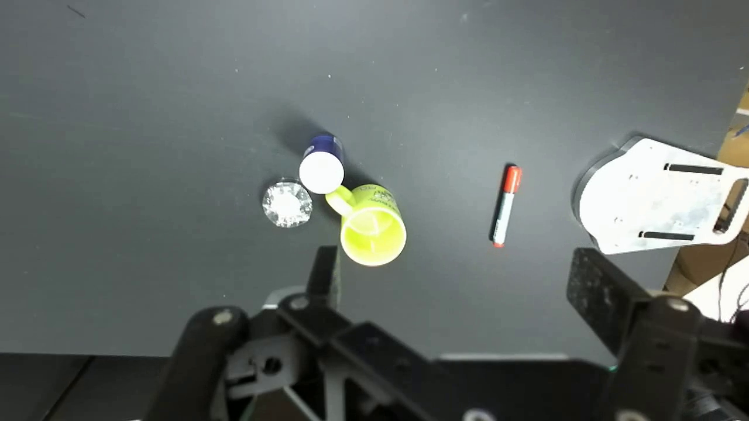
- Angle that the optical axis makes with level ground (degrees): 67 degrees
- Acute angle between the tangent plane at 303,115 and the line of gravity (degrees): 90 degrees
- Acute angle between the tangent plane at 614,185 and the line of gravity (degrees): 90 degrees
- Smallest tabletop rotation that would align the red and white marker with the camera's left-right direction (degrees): 84 degrees
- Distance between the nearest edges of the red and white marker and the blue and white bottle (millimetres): 248 mm
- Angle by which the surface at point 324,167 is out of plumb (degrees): 87 degrees
